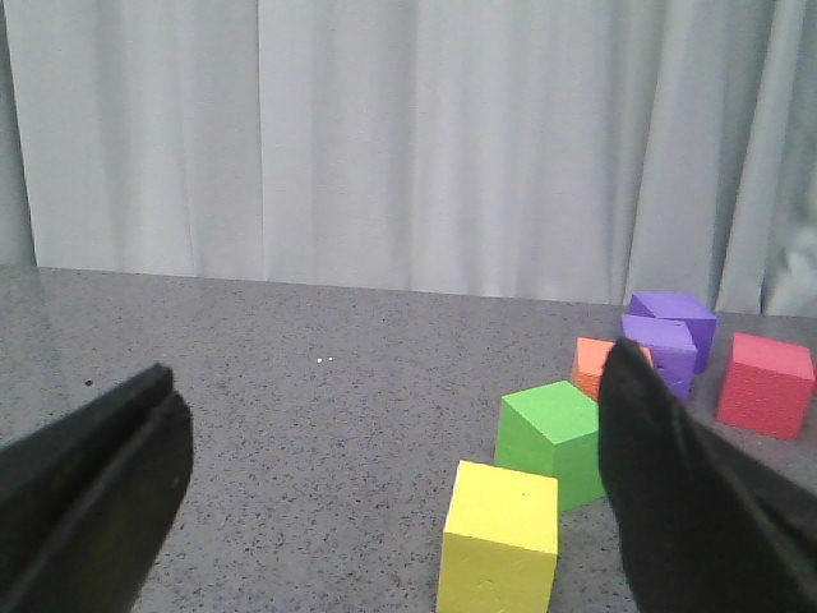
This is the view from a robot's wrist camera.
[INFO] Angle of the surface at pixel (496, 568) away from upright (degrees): 0°
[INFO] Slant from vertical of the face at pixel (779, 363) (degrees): 88°
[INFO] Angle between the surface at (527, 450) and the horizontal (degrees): 88°
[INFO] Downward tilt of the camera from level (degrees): 25°
